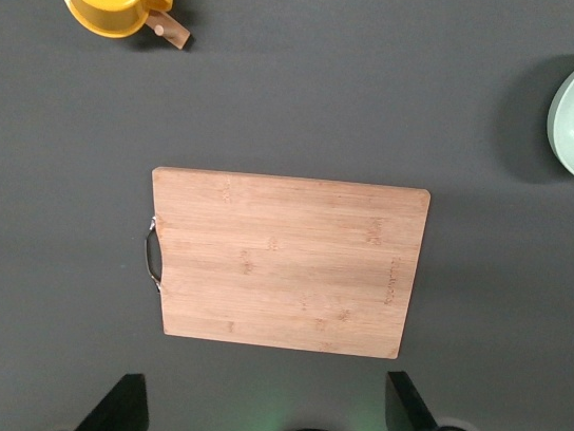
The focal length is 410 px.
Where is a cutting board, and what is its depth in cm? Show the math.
Position in the image: (276, 261)
Edge pixels: (160, 250), (414, 274)
Size in the image = sqrt((414 - 160)**2 + (274 - 250)**2) = 255 px
Real size ~ 32.5 cm
Distance = focal length * real size / size in the image = 410 * 32.5 / 255 = 52.3 cm
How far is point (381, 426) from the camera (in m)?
0.63
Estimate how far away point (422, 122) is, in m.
0.45
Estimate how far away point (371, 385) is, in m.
0.60
